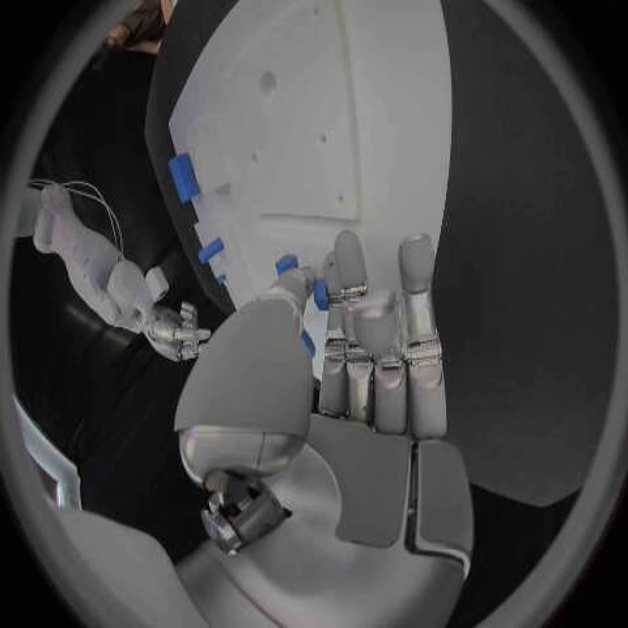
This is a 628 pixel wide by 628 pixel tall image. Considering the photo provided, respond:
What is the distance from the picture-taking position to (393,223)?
0.358 ft

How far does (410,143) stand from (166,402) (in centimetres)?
119.1

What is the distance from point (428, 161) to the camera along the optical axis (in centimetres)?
7.4

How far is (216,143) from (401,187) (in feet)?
0.673

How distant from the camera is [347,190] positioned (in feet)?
0.361

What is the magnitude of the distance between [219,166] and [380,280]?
0.687ft

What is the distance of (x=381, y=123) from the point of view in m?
0.077

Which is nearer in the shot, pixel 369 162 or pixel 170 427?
pixel 369 162

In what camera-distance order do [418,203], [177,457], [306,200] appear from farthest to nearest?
1. [177,457]
2. [306,200]
3. [418,203]

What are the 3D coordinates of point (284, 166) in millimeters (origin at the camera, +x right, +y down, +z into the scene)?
(-27, -96, 126)

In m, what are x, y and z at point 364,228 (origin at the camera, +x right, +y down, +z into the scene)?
(0.035, -0.050, 0.123)

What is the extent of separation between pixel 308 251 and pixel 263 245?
0.235ft

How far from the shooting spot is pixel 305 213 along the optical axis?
5.53 inches

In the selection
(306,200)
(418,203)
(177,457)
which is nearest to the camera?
(418,203)

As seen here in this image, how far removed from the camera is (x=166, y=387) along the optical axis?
78.1 centimetres

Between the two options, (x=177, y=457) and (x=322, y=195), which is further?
(x=177, y=457)

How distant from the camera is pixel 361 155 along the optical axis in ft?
0.312

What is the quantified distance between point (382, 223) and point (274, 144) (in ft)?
0.331

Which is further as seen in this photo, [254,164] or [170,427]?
[170,427]

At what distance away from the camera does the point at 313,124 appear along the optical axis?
3.72 inches

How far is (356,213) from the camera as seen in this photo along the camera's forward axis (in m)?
0.117

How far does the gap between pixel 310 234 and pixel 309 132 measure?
0.225ft

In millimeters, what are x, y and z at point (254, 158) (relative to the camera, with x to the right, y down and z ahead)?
(-59, -116, 139)
